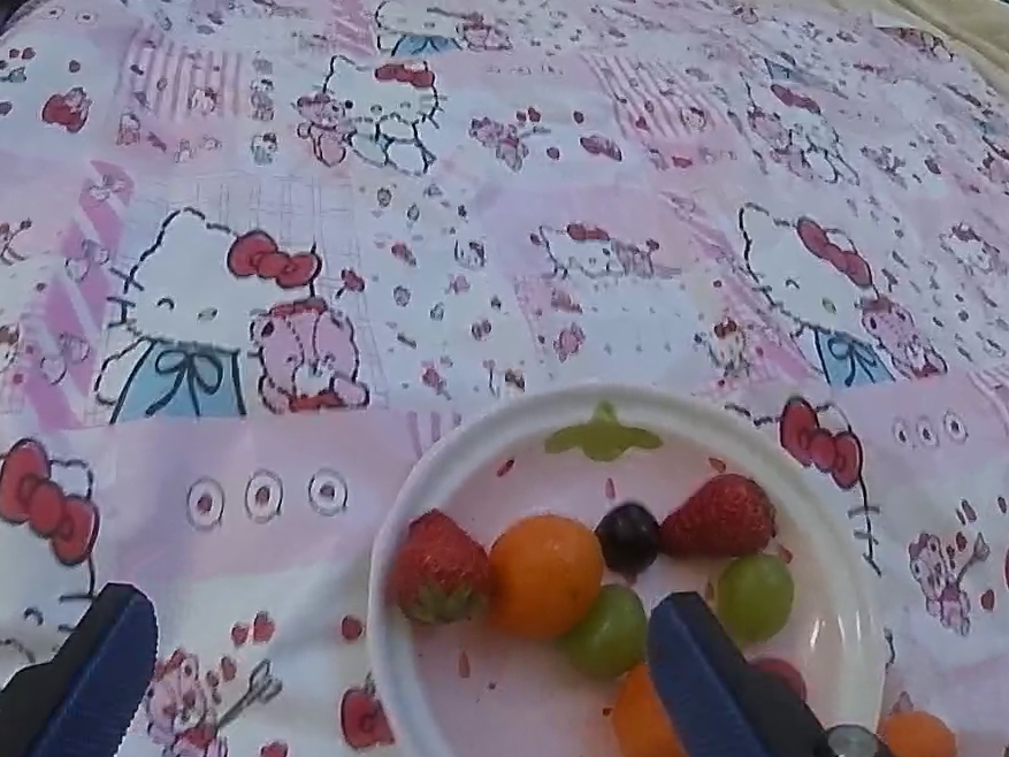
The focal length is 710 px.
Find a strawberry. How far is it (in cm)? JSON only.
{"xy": [442, 570], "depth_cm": 21.1}
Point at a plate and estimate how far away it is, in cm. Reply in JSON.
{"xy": [506, 735], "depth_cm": 21.8}
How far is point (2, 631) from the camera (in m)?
0.205
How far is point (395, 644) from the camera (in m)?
0.215
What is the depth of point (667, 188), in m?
0.395
